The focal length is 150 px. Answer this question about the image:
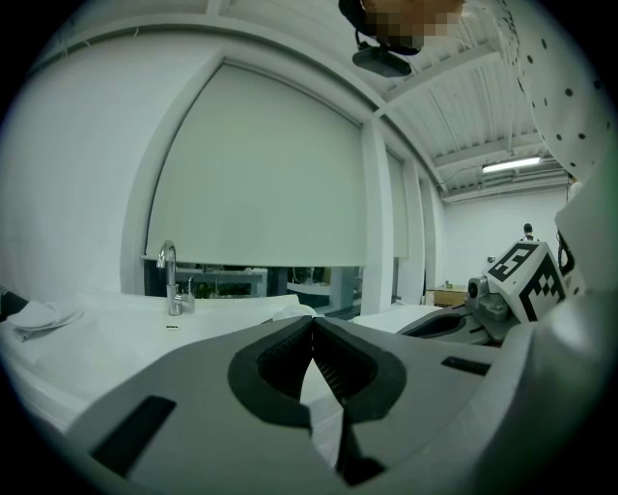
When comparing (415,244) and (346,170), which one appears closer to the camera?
(346,170)

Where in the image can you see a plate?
[38, 316]

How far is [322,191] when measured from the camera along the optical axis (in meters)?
1.06

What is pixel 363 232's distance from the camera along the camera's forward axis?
4.274 feet

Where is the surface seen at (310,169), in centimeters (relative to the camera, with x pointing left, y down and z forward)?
(-0.1, -55.3, 101.0)

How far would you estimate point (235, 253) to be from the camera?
2.408 ft

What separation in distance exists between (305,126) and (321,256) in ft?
3.48

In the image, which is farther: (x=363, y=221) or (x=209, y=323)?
(x=363, y=221)

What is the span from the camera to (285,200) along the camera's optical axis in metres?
0.90

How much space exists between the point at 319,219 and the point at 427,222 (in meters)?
2.54

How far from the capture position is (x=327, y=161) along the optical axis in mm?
1103

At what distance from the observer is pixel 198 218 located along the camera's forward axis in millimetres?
633

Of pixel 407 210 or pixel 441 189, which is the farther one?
pixel 441 189

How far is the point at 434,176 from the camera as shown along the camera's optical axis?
2.38 m

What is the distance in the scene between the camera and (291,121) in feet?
3.05

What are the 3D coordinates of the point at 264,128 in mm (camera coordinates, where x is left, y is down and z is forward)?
(317, -797, 819)

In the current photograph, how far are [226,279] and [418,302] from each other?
7.727 feet

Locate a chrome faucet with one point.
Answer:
(172, 281)

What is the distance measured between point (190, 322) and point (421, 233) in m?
2.44
